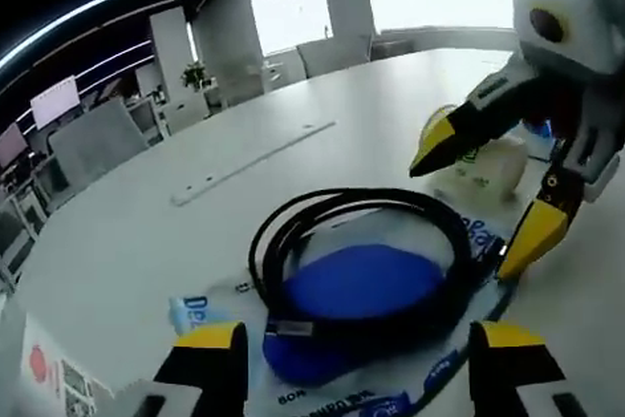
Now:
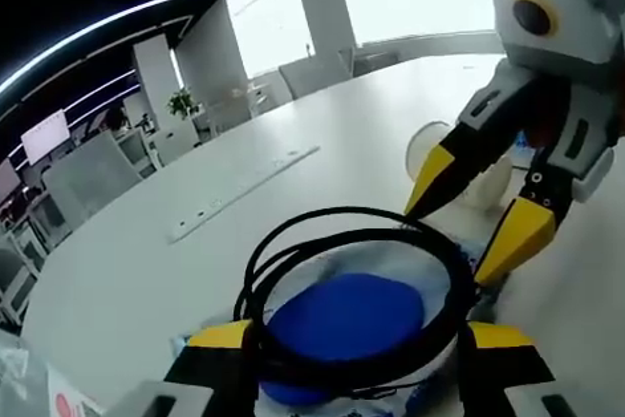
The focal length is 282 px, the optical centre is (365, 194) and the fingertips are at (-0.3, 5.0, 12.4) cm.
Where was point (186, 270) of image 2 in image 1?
[191, 233]
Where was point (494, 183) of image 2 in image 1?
[511, 170]
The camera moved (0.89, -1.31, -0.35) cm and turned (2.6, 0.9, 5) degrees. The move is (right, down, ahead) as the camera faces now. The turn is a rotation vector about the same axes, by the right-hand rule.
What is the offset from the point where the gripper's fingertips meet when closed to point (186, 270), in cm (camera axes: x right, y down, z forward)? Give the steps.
Same point in image 1: (191, 233)
Lens distortion: too large to triangulate
Depth ≈ 26.4 cm
Right of the camera ≈ -20.2 cm
Down from the camera ≈ 8.6 cm
From the fingertips = (right, down, depth) - fingertips = (-20.2, 8.6, 26.4) - (-0.3, 5.0, 12.4) = (-19.9, 3.6, 14.0) cm
Would closing now pinch that exact spot? no
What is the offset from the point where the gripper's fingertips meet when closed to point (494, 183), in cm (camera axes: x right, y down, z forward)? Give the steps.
Same point in image 1: (511, 170)
Lens distortion: too large to triangulate
Depth ≈ 22.7 cm
Right of the camera ≈ 11.3 cm
Down from the camera ≈ -0.9 cm
From the fingertips = (right, down, depth) - fingertips = (11.3, -0.9, 22.7) - (-0.3, 5.0, 12.4) = (11.6, -5.9, 10.3) cm
Would closing now pinch that exact spot? no
